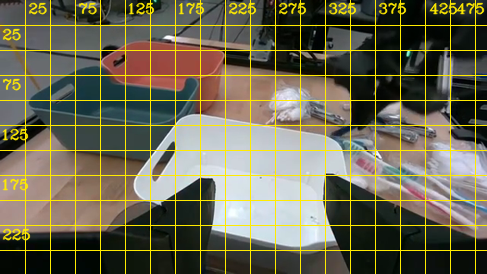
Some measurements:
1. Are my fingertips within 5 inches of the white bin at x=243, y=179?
No.
